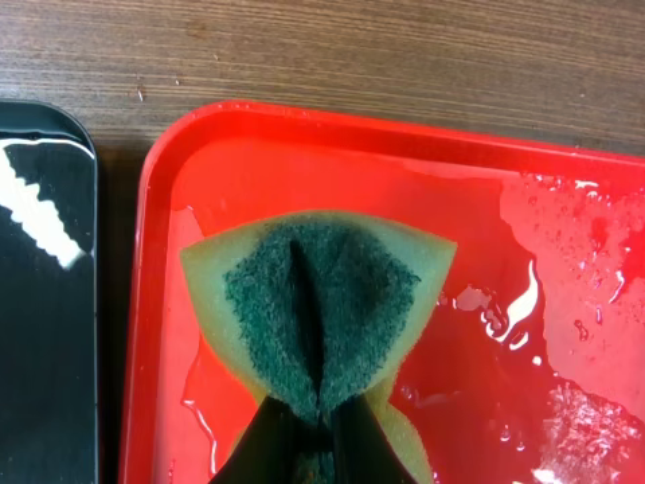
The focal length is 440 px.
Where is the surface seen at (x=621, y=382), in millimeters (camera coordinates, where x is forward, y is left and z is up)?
(274, -188, -89)

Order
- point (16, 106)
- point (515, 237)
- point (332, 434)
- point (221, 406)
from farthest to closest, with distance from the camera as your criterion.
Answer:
point (515, 237), point (221, 406), point (16, 106), point (332, 434)

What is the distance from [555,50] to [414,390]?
0.705ft

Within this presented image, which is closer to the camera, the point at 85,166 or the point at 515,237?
the point at 85,166

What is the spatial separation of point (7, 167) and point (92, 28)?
0.078 meters

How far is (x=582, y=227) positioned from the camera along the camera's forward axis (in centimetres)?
26.2

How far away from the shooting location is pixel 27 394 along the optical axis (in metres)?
0.208

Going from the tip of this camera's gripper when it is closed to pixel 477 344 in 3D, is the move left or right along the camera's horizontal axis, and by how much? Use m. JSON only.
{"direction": "right", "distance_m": 0.092}

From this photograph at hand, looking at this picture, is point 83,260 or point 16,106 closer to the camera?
point 16,106

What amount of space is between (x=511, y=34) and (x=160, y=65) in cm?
19.5

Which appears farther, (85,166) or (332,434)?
(85,166)

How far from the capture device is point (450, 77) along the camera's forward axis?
9.62 inches

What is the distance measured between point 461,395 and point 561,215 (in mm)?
121

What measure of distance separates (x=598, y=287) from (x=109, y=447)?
0.290 meters

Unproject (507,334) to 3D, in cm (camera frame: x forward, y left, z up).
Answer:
(25.7, -10.9, -5.4)

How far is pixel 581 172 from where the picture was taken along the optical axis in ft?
0.833

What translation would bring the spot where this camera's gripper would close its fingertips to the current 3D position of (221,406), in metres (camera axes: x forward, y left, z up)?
(0.132, 0.051, -0.052)

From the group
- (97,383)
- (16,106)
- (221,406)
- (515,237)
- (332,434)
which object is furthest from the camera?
(515,237)

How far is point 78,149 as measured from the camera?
0.677ft

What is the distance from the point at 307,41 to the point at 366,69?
0.114 ft

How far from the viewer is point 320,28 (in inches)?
9.03

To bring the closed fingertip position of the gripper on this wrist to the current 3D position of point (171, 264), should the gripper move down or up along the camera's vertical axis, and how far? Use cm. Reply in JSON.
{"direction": "up", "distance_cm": 2.3}

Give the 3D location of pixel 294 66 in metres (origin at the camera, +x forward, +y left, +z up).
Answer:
(0.228, 0.015, 0.092)

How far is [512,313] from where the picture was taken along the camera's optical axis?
257 mm

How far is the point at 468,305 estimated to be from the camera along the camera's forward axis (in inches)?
9.88

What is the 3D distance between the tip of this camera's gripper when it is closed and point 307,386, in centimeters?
1.7

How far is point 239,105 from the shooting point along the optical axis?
206 millimetres
